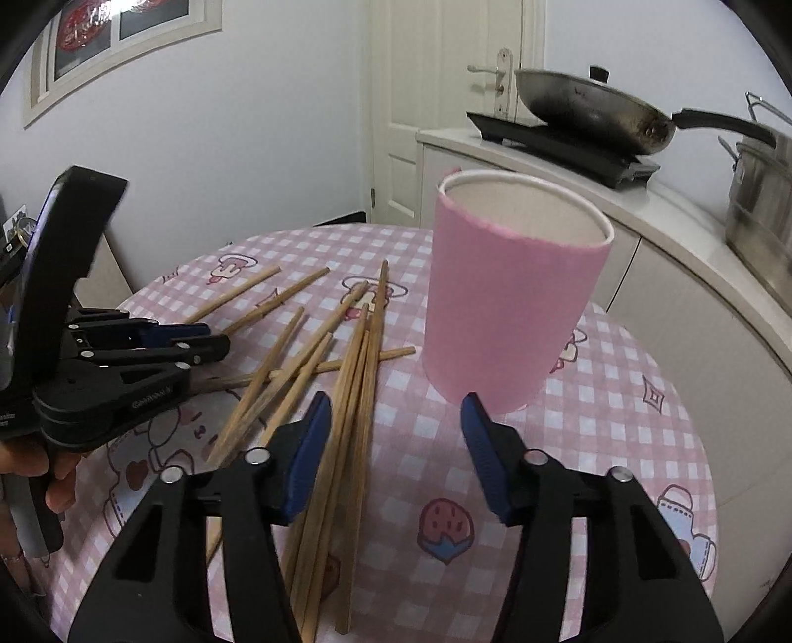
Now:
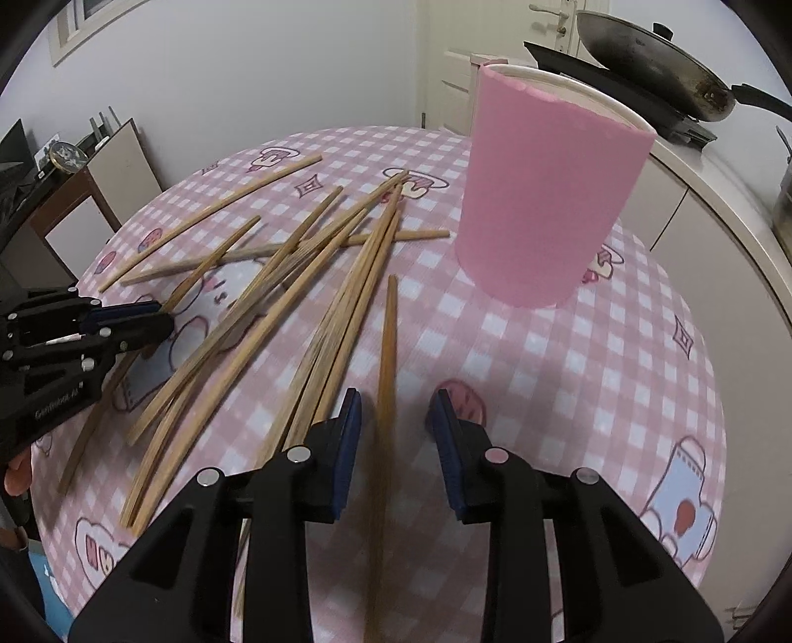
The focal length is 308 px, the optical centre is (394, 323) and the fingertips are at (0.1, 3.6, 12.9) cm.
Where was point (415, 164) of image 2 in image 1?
[372, 270]
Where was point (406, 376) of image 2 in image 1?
[394, 502]
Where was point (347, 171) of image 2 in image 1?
[307, 284]
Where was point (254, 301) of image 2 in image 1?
[237, 440]
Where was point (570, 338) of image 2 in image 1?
[544, 434]
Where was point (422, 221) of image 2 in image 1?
[387, 338]
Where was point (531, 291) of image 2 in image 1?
[501, 398]
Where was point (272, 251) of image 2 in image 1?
[245, 382]
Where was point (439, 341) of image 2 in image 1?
[419, 465]
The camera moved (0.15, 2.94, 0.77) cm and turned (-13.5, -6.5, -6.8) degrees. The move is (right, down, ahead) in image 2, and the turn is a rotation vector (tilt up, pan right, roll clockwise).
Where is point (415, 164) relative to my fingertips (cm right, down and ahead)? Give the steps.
In image 1: (372, 270)
Lens distortion: too large to triangulate
Depth by eye ≈ 23.6 cm
Right of the camera ≈ 1.7 cm
Down from the camera ≈ -13.5 cm
From the fingertips = (right, down, depth) − fingertips = (1.7, -13.5, 23.6) − (0.1, 3.6, 12.9) = (1.6, -17.1, 10.7) cm
Between the fingers? no
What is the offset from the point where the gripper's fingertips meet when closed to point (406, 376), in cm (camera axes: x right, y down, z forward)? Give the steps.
In image 1: (394, 502)
Lens distortion: too large to triangulate
Depth by eye ≈ 13.6 cm
Right of the camera = (x − centre x) × depth / focal length = (406 − 394) × 13.6 / 308 = 0.5 cm
Down from the camera = (y − centre y) × depth / focal length = (376 − 323) × 13.6 / 308 = 2.3 cm
From the fingertips = (right, down, depth) − fingertips = (0.5, 2.3, 13.6) − (0.1, 3.6, 12.9) = (0.4, -1.3, 0.7) cm
Between the fingers? maybe
